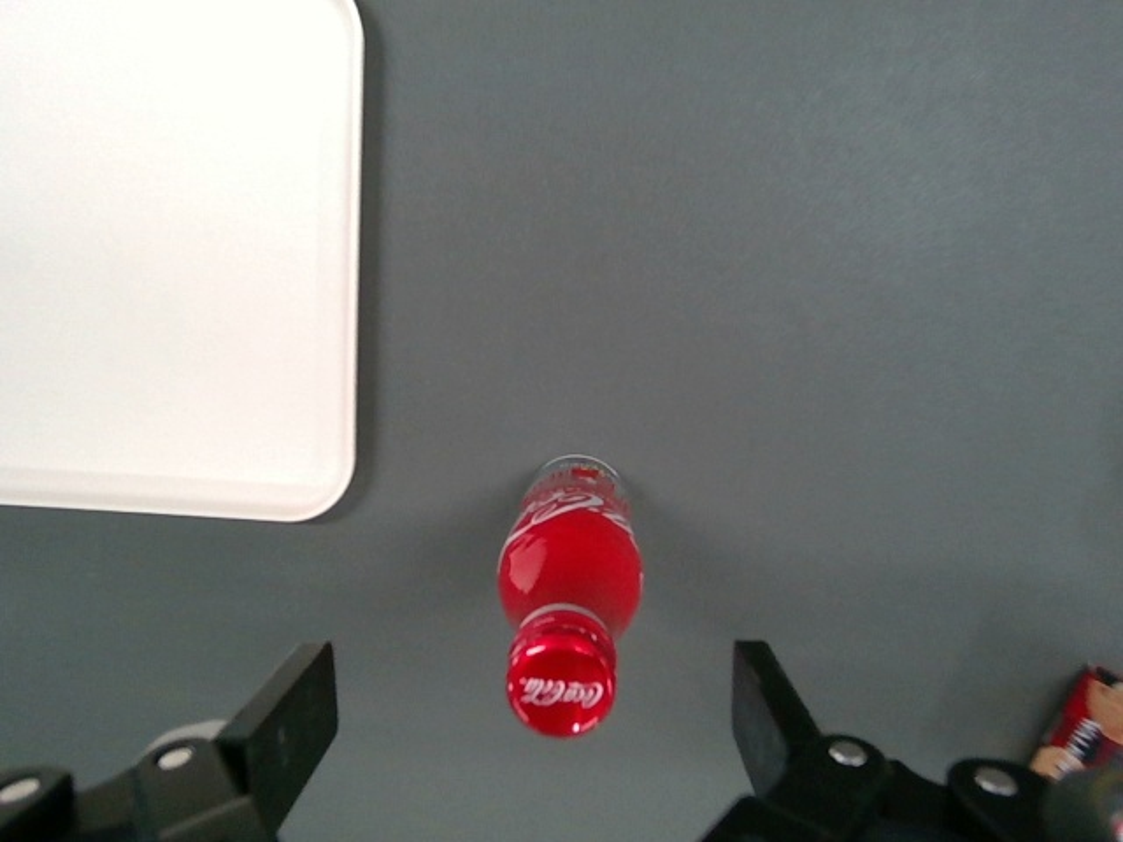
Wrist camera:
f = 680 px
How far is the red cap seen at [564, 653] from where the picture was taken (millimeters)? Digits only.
175

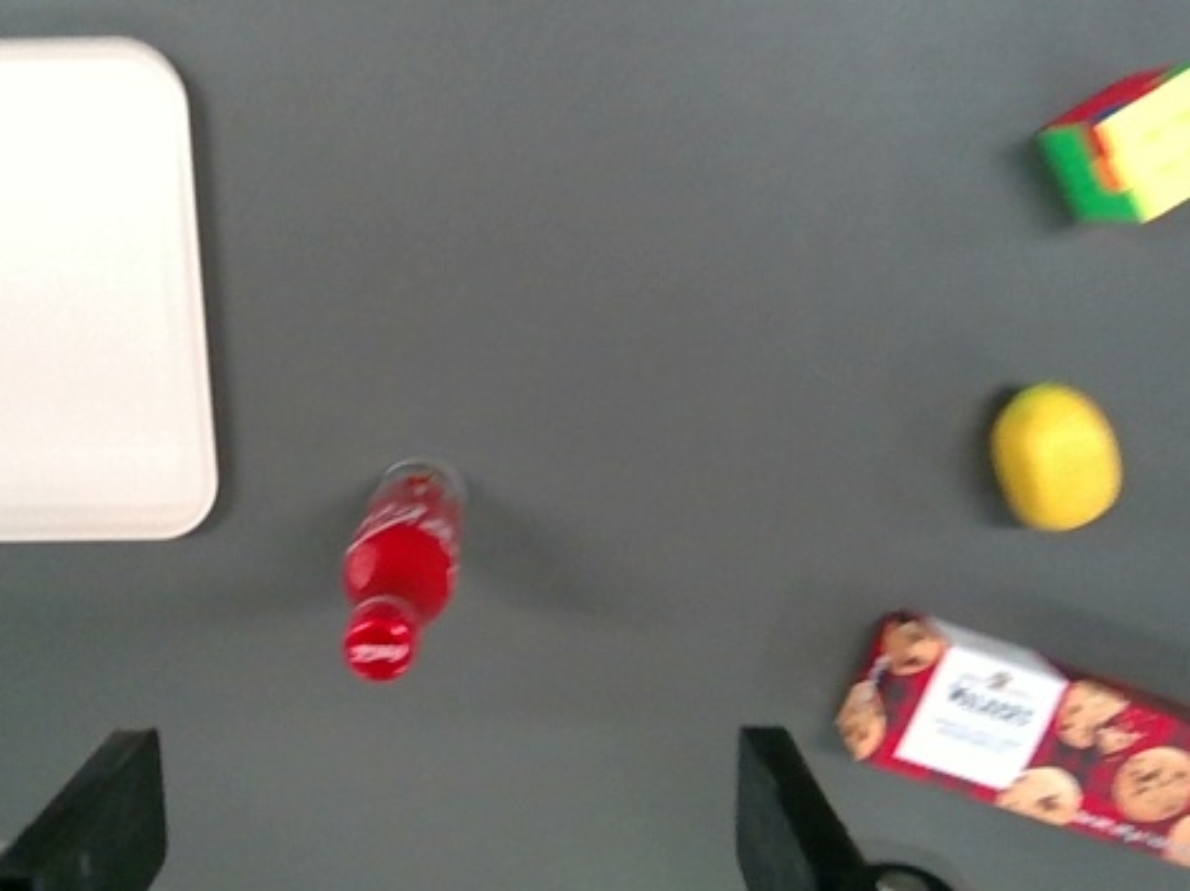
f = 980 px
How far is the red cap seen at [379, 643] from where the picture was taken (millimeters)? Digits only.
384

